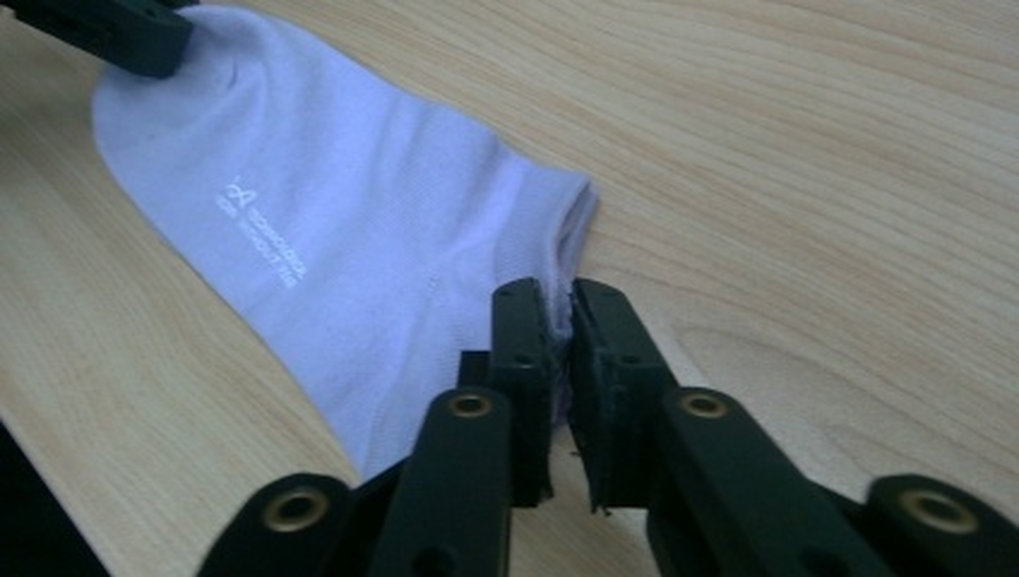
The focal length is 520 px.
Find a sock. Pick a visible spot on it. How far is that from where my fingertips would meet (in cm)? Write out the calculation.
Where the fingertips would meet: at (550, 318), depth: about 11.2 cm
Sock: at (352, 210), depth: about 15.1 cm
Ahead = object depth - fingertip depth = 15.1 - 11.2 = 3.9 cm
Right of the fingertips: about -5.4 cm
Down from the fingertips: about -2.9 cm
Distance = sqrt(ahead^2 + right^2 + down^2) = sqrt(3.9^2 + (-5.4)^2 + (-2.9)^2) = 7.3 cm
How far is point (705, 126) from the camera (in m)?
0.154
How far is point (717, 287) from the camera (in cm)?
13.4
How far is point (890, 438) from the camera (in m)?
0.115
